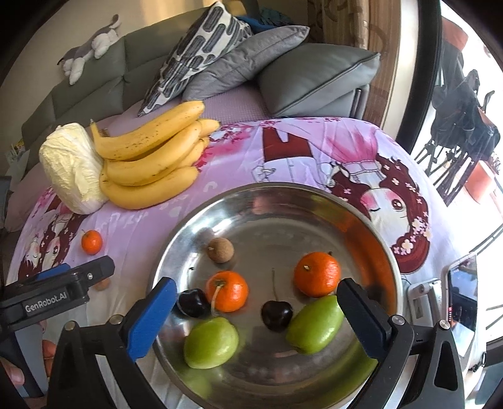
Prompt: Depth-wise, which is further back, the steel bowl @ (x=273, y=223) or the small brown fruit @ (x=220, y=249)?
Response: the steel bowl

Prompt: For a two-finger grasp, how wide is the small brown fruit @ (x=220, y=249)? Don't use digits.
Response: three centimetres

Prompt: Could you work out the distance between the small brown fruit @ (x=220, y=249) and the steel bowl @ (x=273, y=223)? Don't use digits.
Response: seven centimetres

